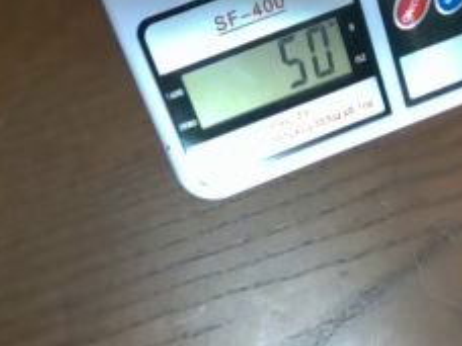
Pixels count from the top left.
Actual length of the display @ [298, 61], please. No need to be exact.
I'd guess 52 mm.

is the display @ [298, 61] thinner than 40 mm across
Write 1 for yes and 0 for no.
1

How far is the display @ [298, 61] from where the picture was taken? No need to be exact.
The camera is 207 mm from the display @ [298, 61].

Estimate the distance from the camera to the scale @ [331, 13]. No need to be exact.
Approximately 205 mm.

